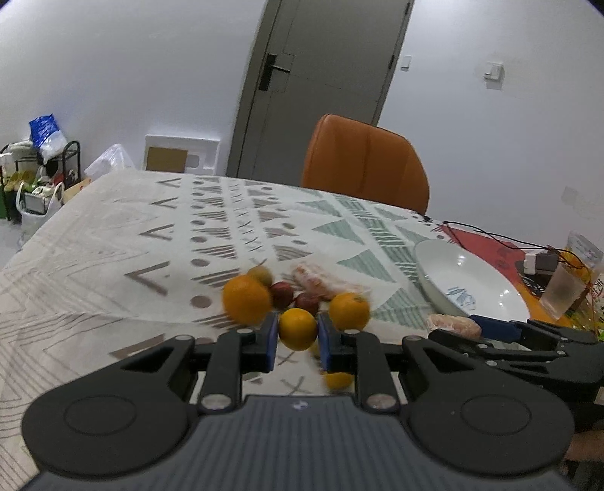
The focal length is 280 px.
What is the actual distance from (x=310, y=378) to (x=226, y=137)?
62.82 inches

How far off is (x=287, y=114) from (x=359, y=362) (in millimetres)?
1684

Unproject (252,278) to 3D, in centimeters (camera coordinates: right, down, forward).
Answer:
(-4.1, 2.7, 22.9)

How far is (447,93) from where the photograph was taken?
1.111 metres

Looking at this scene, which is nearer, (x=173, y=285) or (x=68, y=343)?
(x=68, y=343)

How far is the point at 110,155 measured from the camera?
1207 millimetres

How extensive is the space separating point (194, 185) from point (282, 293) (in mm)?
290

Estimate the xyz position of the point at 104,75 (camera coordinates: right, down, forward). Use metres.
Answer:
(-1.135, -0.995, 1.098)

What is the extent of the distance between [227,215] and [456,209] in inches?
42.07

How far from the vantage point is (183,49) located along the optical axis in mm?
1182

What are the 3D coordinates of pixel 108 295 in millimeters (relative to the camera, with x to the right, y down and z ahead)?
(-167, 42, 199)

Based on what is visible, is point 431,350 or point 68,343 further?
point 68,343

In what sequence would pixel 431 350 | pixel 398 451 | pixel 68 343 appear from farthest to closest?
pixel 68 343, pixel 431 350, pixel 398 451

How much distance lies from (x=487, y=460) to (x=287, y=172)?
1787 mm

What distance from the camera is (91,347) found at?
0.507 ft

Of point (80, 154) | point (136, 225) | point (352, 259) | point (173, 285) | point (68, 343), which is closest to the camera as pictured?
point (68, 343)

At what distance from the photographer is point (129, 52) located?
1084mm

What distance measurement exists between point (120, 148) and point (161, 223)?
1.359 meters

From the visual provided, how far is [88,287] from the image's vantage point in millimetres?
197

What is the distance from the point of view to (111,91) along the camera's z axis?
1173 millimetres

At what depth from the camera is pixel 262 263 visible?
11.65 inches

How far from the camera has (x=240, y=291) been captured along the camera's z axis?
214mm

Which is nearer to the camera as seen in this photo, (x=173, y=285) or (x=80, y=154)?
(x=173, y=285)
